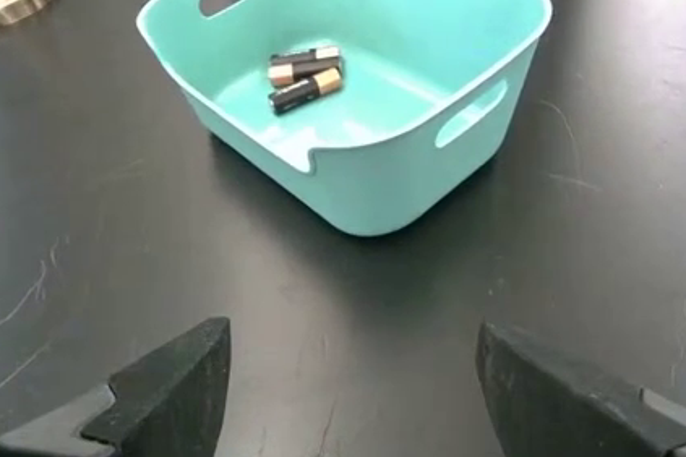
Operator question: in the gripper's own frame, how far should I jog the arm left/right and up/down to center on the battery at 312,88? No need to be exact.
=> left 1 centimetre and up 4 centimetres
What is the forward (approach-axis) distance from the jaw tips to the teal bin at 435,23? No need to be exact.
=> 29 centimetres
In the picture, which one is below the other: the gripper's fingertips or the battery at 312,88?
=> the gripper's fingertips
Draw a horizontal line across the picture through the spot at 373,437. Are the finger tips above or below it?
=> above
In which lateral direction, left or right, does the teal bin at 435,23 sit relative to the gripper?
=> right
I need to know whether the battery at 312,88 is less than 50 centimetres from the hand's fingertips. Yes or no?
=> yes
